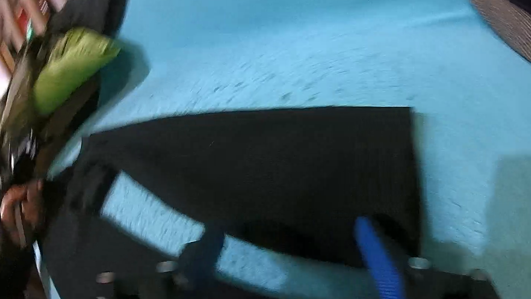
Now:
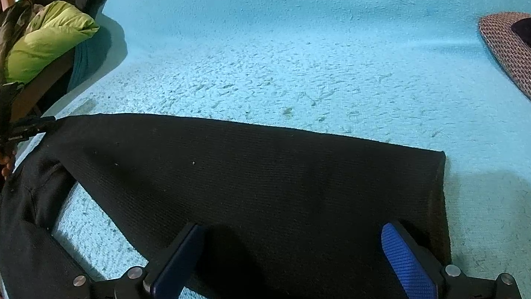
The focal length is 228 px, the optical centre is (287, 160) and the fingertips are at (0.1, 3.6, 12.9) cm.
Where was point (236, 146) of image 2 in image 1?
[244, 130]
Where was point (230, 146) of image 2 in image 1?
[239, 130]
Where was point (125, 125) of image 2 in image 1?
[157, 128]
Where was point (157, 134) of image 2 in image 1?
[183, 131]
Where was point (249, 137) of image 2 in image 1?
[253, 120]
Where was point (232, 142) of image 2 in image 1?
[241, 127]
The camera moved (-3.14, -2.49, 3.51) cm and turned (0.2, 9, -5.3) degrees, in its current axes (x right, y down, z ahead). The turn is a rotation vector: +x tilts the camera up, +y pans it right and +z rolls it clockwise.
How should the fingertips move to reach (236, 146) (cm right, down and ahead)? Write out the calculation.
Match in image 1: (244, 130)
Lens distortion: small
Corrected for the turn = (244, 130) rotated by (-0.2, -9, 5.3) degrees = (209, 124)
Disparity in x = 209 - 236 = -27 px
Pixels from centre = 209 - 287 = -78 px
Depth = (focal length * move right - pixels from centre * move ahead) / disparity = (228 * (-3.14) - (-78) * 3.51) / (-27) = (-715.92 - (-273.78)) / (-27) = -442.14 / (-27) = 16.4 cm
Right of the camera = (x - centre x) * depth / focal length = (236 - 287) * 16.4 / 228 = -3.7 cm
Down from the camera = (y - centre y) * depth / focal length = (146 - 160) * 16.4 / 228 = -1.0 cm
From the fingertips = (right, down, depth) - fingertips = (-3.7, -1.0, 16.4) - (0.1, 3.6, 12.9) = (-3.8, -4.6, 3.5) cm
Between the fingers? no
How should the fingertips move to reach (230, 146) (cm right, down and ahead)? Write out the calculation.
Match in image 1: (239, 130)
Lens distortion: small
Corrected for the turn = (239, 130) rotated by (-0.2, -9, 5.3) degrees = (203, 123)
Disparity in x = 203 - 230 = -27 px
Pixels from centre = 203 - 287 = -84 px
Depth = (focal length * move right - pixels from centre * move ahead) / disparity = (228 * (-3.14) - (-84) * 3.51) / (-27) = (-715.92 - (-294.84)) / (-27) = -421.08 / (-27) = 15.6 cm
Right of the camera = (x - centre x) * depth / focal length = (230 - 287) * 15.6 / 228 = -3.9 cm
Down from the camera = (y - centre y) * depth / focal length = (146 - 160) * 15.6 / 228 = -1.0 cm
From the fingertips = (right, down, depth) - fingertips = (-3.9, -1.0, 15.6) - (0.1, 3.6, 12.9) = (-4.0, -4.6, 2.7) cm
Between the fingers? no
